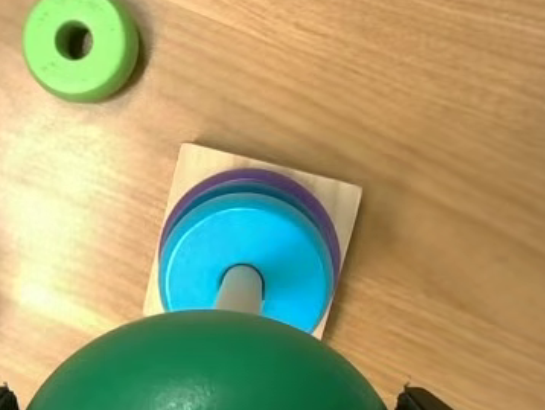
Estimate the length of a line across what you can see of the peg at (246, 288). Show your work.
Actual span ≈ 1.4 cm
Edges: (220, 285), (262, 291)
Span in pixels = sqrt((262 - 220)^2 + (291 - 285)^2) = 42 px
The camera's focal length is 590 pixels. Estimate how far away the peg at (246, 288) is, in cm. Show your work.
Distance from the camera = focal length * actual span / span in pixels = 590 * 1.4 / 42 = 19.7 cm
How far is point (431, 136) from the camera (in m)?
0.272
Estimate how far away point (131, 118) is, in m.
0.286
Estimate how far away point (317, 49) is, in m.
0.272
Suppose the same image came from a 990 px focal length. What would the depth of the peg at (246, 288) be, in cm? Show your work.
Distance from the camera = focal length * actual span / span in pixels = 990 * 1.4 / 42 = 33.0 cm
